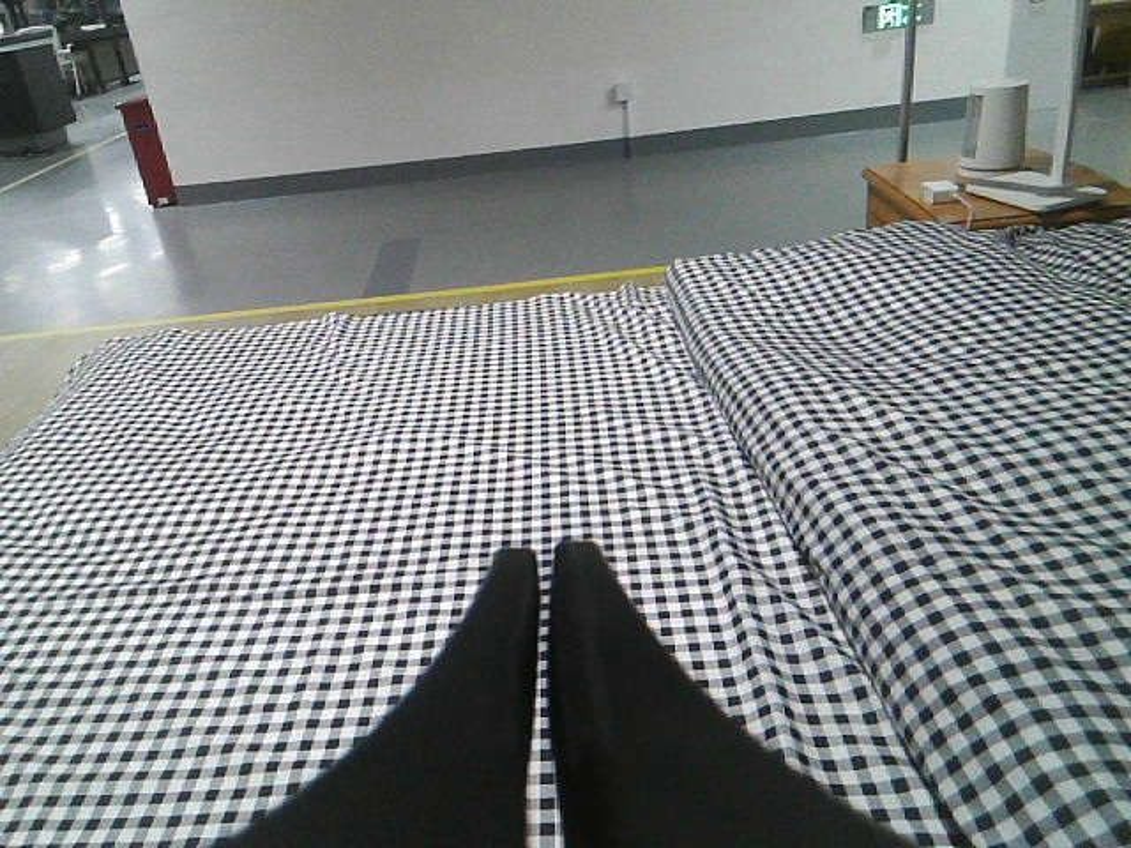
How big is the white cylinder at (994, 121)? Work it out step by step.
Actual span ≈ 17.3 cm
Edge pixels: (991, 170), (997, 82)
Span in pixels = √((997 − 991)² + (170 − 82)²) = 88 px
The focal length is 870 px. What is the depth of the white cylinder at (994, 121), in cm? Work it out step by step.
Depth = focal length × actual span ÷ span in pixels = 870 × 17.3 ÷ 88 = 171.0 cm
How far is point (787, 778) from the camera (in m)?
0.067
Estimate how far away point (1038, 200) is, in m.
1.629
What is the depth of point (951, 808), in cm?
53.9
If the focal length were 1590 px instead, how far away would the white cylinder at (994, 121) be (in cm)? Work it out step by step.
Depth = focal length × actual span ÷ span in pixels = 1590 × 17.3 ÷ 88 = 312.6 cm
